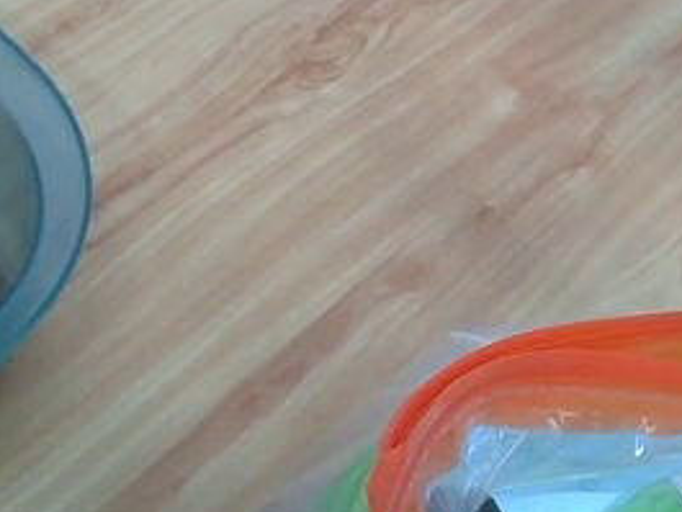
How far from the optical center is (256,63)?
18.14 inches

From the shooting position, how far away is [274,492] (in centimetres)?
35.2

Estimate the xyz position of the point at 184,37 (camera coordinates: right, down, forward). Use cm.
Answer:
(-6.6, -9.3, 46.2)

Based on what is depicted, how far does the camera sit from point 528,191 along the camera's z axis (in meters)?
0.446

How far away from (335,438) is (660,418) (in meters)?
0.223

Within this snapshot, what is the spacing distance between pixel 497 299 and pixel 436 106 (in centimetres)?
10.2

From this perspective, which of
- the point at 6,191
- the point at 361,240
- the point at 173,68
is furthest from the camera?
the point at 173,68

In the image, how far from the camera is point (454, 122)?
1.512ft

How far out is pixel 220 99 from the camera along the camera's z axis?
44.6cm

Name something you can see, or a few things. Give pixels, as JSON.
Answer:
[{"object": "orange zip strip", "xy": [657, 348]}]

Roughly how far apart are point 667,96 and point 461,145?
0.118 meters

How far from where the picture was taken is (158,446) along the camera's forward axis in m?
0.355

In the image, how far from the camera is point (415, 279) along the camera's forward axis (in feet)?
1.346

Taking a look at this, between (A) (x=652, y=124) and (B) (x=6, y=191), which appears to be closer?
(B) (x=6, y=191)

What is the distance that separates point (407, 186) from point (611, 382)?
0.295 meters

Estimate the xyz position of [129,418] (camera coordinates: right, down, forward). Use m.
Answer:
(-0.073, 0.058, 0.360)

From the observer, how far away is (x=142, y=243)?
400 mm

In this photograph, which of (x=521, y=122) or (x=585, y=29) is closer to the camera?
(x=521, y=122)
